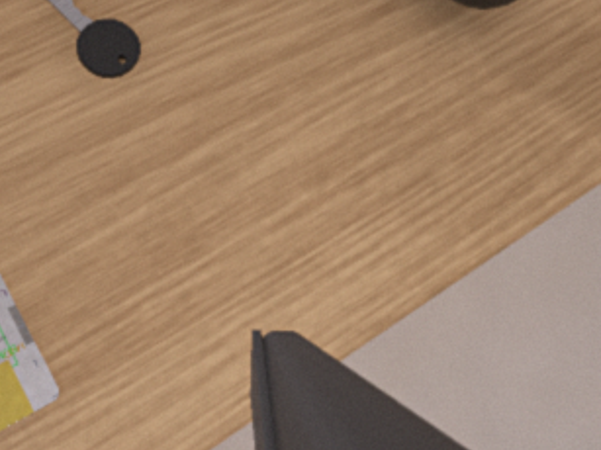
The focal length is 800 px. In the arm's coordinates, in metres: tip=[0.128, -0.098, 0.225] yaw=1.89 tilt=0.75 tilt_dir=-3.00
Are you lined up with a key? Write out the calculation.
Key: at (98, 38)
Going straight down, the gripper lands at: (83, 440)
Offset right in the picture ≈ -0.002 m
Offset up in the picture ≈ 0.163 m
Picture right, in the arm's axes = (cos(yaw), sin(yaw)) = (cos(1.89), sin(1.89)) = (-0.314, 0.949)
Picture up, in the arm's axes = (-sin(yaw), cos(yaw)) = (-0.949, -0.314)
Move = offset right × picture right + offset up × picture up = -0.002 × (-0.314, 0.949) + 0.163 × (-0.949, -0.314) = (-0.154, -0.053) m
Goal = tip + move = (0.128, -0.098) + (-0.154, -0.053) = (-0.026, -0.151) m
Distance to move = √((-0.154)² + (-0.053)²) = 0.163 m
Lined up (within 0.02 m)? 0.163 ≥ 0.02, so no
